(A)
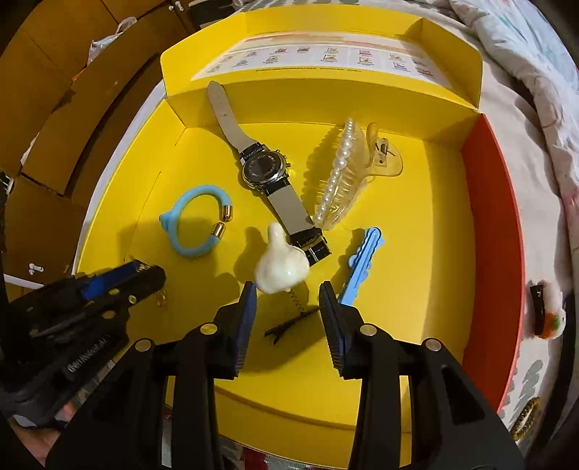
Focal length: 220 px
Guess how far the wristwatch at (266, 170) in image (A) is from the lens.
about 0.173 meters
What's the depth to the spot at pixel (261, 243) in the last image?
about 0.162 meters
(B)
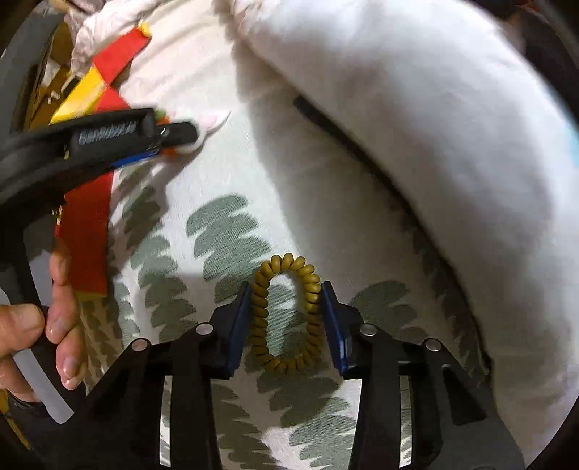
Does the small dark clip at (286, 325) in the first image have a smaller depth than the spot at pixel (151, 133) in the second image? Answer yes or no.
no
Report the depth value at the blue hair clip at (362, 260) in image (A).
about 0.132 meters
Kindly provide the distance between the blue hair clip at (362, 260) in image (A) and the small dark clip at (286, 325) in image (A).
about 0.062 meters
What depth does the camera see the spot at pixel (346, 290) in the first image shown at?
about 0.125 meters
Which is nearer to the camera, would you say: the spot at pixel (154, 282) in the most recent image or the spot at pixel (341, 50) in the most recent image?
the spot at pixel (341, 50) in the most recent image
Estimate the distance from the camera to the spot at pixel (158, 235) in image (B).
about 0.150 meters
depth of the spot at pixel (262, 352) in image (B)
about 0.117 meters
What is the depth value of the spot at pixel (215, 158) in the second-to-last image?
about 0.207 meters
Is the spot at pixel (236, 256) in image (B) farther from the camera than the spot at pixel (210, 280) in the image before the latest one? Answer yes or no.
no
